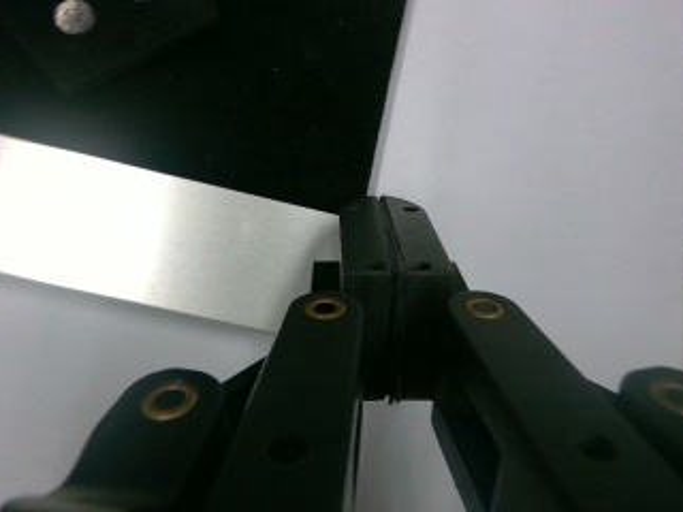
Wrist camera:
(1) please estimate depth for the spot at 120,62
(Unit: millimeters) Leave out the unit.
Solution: 103
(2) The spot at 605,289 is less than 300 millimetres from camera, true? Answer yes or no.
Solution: yes
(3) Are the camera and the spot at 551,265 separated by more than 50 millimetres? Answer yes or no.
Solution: yes
